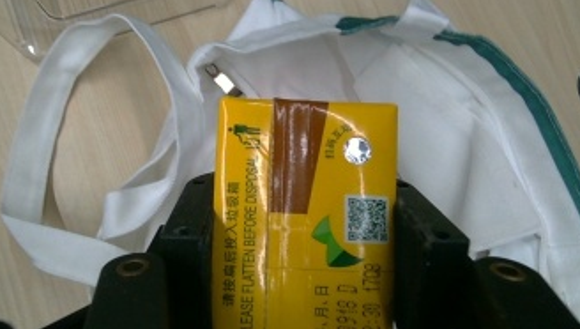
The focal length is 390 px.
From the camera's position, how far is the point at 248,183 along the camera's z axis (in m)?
0.070

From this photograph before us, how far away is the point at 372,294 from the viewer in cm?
7.1

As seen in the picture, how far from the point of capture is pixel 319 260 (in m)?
0.070

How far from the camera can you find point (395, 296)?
72 mm

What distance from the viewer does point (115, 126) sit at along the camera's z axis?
0.254 m

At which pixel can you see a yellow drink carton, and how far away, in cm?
(306,227), 7.0 cm

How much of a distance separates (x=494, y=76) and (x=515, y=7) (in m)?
0.132

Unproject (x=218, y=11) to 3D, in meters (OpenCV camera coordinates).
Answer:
(-0.053, -0.113, 0.282)

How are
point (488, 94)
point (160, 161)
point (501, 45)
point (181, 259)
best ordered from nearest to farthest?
point (181, 259), point (160, 161), point (488, 94), point (501, 45)

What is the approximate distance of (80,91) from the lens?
0.833 ft

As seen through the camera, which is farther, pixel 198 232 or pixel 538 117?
pixel 538 117

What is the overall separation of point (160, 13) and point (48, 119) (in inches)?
4.25

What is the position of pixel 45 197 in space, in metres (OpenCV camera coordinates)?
(-0.159, 0.021, 0.236)

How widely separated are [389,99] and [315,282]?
0.201m

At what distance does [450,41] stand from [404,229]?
0.188 meters

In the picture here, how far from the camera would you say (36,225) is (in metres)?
0.200

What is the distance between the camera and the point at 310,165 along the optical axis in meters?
0.072

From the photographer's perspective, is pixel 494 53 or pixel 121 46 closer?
pixel 494 53
